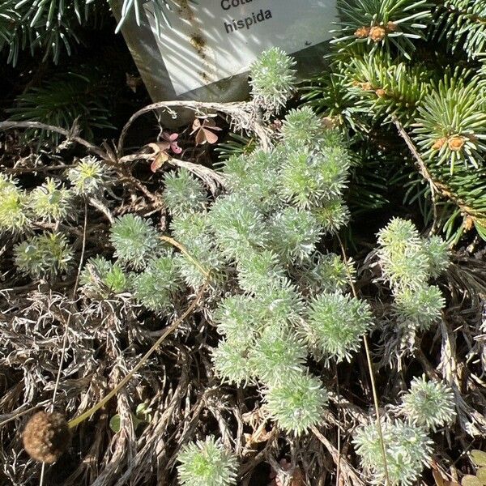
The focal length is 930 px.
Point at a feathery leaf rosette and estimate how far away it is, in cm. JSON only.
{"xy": [337, 325], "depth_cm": 26.4}
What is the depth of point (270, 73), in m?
0.29
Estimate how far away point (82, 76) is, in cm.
33.5
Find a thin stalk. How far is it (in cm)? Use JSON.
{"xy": [138, 364], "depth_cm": 28.4}
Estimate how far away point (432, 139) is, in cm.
28.9
